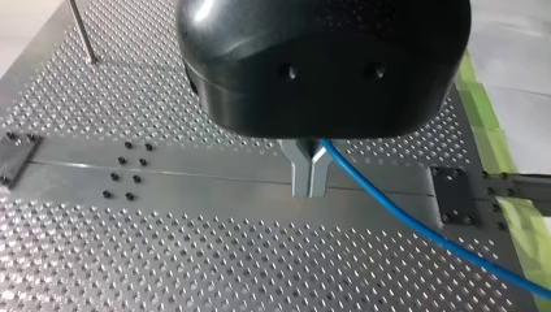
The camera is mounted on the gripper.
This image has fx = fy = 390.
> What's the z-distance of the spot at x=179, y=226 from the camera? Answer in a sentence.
From the lens, the spot at x=179, y=226 is about 505 mm away.
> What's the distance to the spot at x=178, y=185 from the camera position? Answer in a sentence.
The distance between the lens and the spot at x=178, y=185 is 546 mm.
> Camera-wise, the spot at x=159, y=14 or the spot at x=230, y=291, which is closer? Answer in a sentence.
The spot at x=159, y=14 and the spot at x=230, y=291 differ in depth, and the closer of them is the spot at x=230, y=291.
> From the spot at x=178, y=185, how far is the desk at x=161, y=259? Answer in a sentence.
The estimated distance from the desk at x=161, y=259 to the spot at x=178, y=185 is 111 mm.
